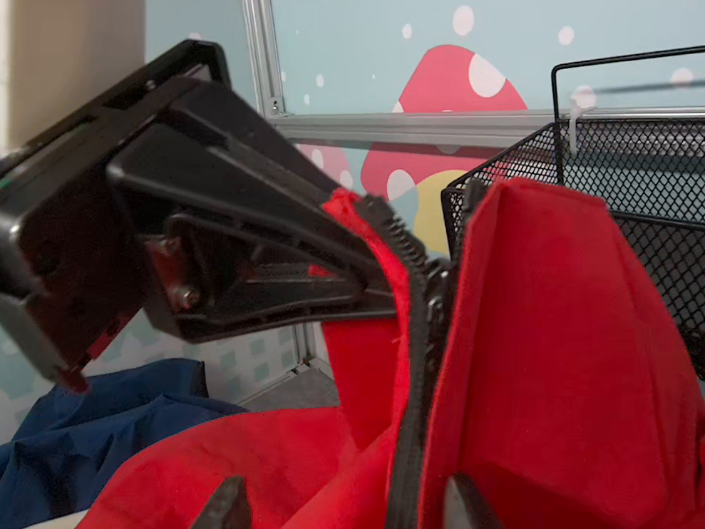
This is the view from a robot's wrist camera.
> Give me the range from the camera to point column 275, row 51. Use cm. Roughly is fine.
Approximately 77 cm.
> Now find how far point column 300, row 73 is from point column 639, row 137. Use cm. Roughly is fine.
Approximately 52 cm.
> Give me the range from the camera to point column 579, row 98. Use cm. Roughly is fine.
Approximately 43 cm.
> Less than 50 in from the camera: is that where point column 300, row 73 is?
Yes.
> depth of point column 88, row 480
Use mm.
Approximately 527 mm.
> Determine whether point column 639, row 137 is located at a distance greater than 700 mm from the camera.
No.
